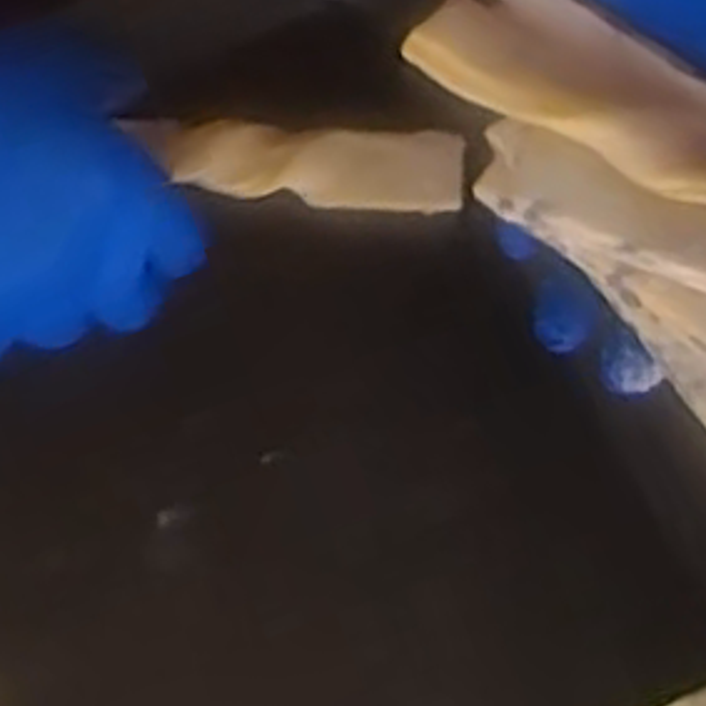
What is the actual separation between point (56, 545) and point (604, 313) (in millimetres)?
192

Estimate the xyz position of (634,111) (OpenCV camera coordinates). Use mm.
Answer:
(67, -58, 348)

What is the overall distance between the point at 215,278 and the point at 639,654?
6.87 inches

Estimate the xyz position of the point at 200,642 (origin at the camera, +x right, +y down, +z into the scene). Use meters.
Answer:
(-0.047, 0.089, 0.451)

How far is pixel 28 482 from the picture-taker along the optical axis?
46.2cm

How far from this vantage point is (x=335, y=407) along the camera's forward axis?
463 mm

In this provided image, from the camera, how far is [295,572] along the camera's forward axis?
17.87 inches

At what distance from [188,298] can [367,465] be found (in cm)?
7.9

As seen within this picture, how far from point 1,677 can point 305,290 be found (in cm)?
15.3

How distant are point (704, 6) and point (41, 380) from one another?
0.24 m

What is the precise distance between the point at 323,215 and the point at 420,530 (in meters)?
0.11

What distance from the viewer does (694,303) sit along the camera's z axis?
35.0 cm

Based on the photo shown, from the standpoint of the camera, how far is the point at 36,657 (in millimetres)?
451

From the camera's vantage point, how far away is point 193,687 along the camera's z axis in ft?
1.47

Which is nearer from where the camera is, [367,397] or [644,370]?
[644,370]

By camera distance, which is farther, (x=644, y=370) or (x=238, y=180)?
(x=238, y=180)

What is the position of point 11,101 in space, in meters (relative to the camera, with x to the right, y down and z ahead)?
(-0.090, -0.066, 0.378)

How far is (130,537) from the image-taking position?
459mm

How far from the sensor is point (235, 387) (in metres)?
0.47

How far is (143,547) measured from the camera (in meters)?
0.46
